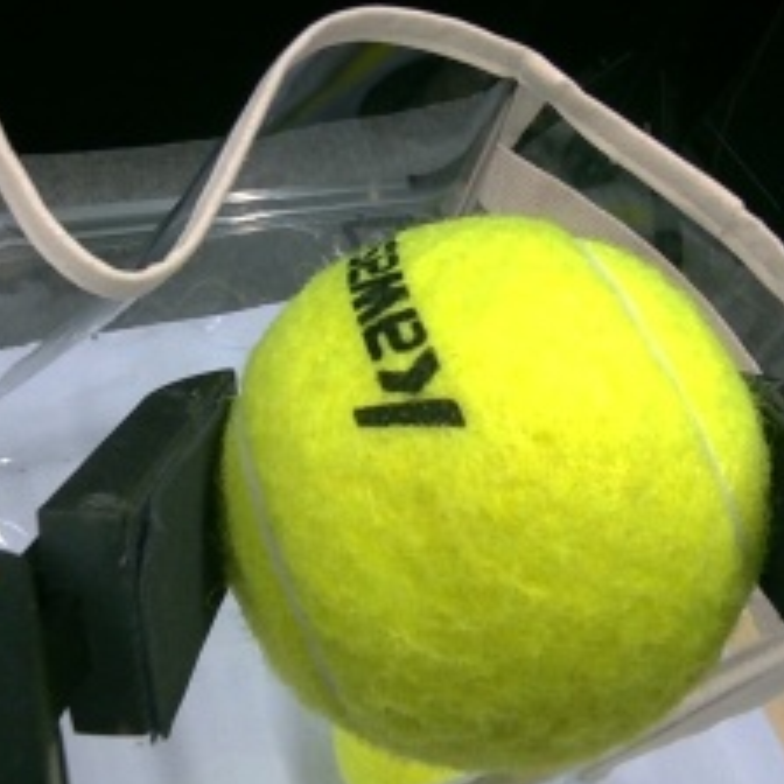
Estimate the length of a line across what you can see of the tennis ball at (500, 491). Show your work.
Real size ≈ 5.8 cm
Opposite edges: (222, 491), (764, 491)
Apparent size = 764 - 222 = 542 px
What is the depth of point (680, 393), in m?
0.075
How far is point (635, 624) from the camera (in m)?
0.071
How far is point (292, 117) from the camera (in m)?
0.229
